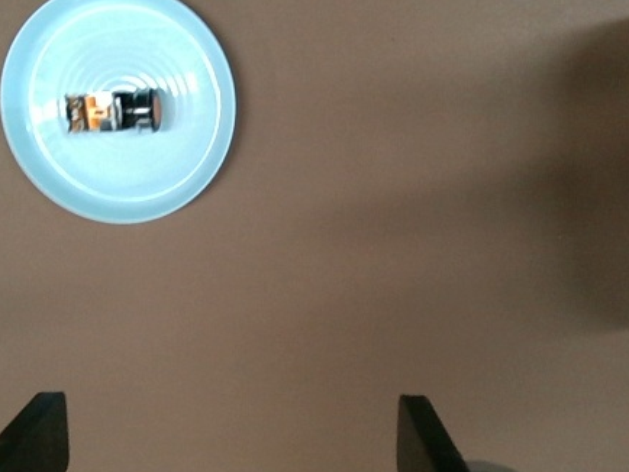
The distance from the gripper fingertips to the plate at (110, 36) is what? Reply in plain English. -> 35.6 centimeters from the fingertips.
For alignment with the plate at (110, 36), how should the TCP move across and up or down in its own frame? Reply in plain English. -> Shift 11.3 centimeters left and 17.5 centimeters up.
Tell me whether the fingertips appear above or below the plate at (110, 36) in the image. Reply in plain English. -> In the image, the fingertips are below the plate at (110, 36).
